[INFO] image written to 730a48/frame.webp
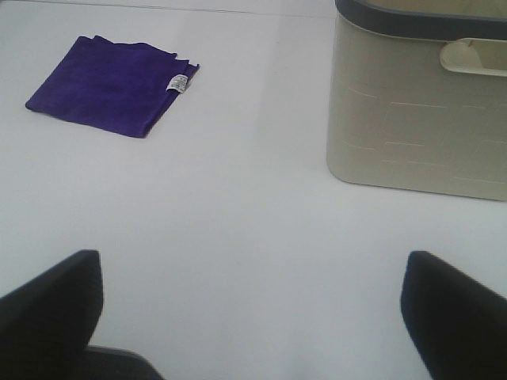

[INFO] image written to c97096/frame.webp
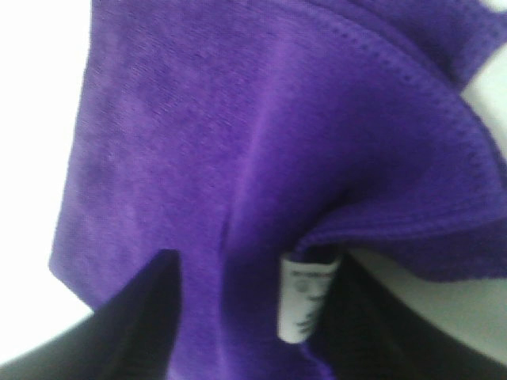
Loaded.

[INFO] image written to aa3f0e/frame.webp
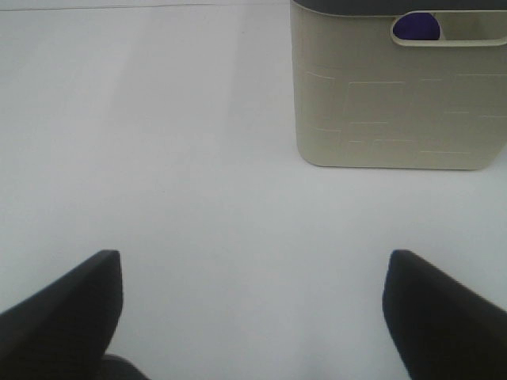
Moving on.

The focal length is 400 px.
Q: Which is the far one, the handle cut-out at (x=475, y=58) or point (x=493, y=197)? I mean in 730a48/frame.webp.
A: point (x=493, y=197)
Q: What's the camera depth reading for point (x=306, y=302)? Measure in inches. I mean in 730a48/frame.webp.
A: 14.5
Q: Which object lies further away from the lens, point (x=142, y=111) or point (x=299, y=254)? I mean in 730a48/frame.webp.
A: point (x=142, y=111)
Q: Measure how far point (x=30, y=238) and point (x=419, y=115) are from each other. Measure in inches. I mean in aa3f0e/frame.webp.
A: 16.1
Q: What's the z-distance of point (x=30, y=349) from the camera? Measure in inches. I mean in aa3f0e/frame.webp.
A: 2.9
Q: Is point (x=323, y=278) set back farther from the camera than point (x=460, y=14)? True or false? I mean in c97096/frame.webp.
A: true
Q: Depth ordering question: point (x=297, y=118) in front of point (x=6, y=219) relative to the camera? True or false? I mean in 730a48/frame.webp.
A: false
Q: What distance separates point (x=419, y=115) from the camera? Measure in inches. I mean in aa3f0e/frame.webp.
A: 14.6
